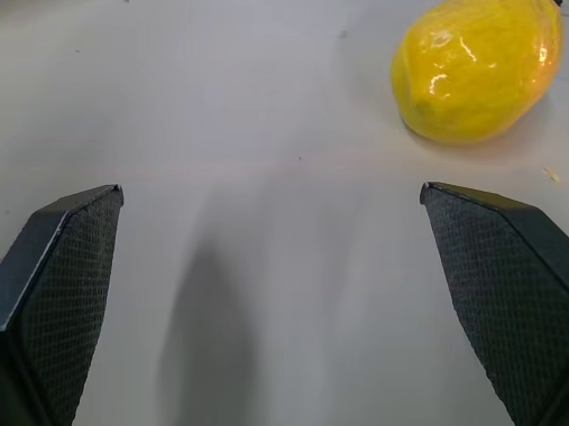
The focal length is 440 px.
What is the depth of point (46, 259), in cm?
6.5
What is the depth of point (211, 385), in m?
0.113
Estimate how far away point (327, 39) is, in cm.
21.2
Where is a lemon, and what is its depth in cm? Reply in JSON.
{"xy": [477, 59], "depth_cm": 15.0}
